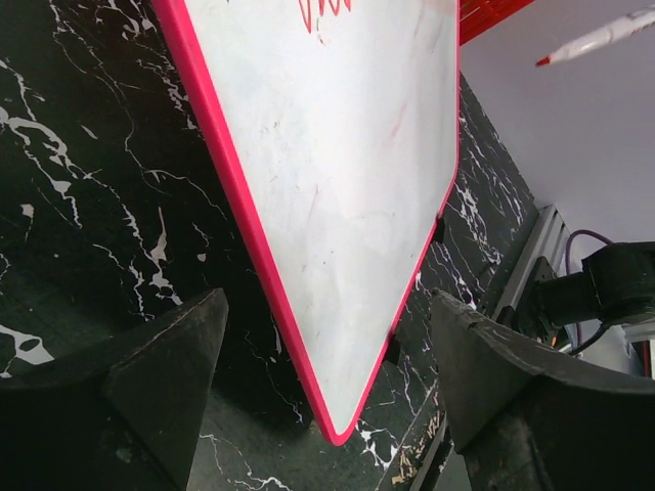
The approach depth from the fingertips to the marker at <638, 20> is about 13.1 centimetres.
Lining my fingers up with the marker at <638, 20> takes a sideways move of 15.3 centimetres right.
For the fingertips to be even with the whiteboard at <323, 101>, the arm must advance 7.2 centimetres.
